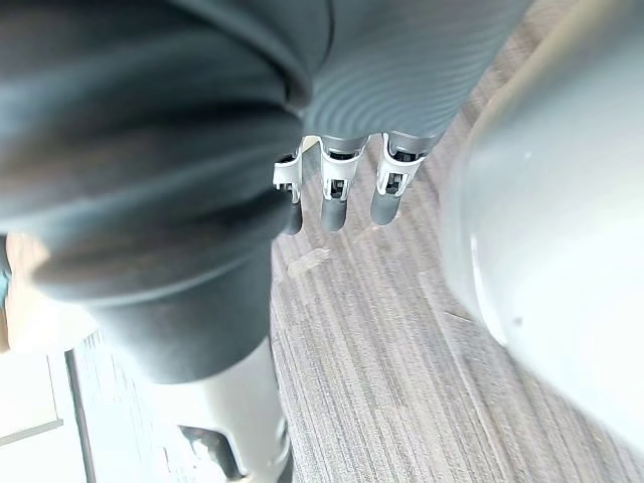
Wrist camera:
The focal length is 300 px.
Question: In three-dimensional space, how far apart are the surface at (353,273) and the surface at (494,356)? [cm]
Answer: 30.8 centimetres

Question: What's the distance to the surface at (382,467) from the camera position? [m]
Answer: 0.669 metres

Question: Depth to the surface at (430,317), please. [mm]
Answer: 593 millimetres

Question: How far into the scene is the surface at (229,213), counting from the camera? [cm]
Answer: 5.8 centimetres

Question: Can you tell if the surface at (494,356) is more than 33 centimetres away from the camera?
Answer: yes

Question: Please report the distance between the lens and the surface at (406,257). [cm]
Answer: 61.7 centimetres

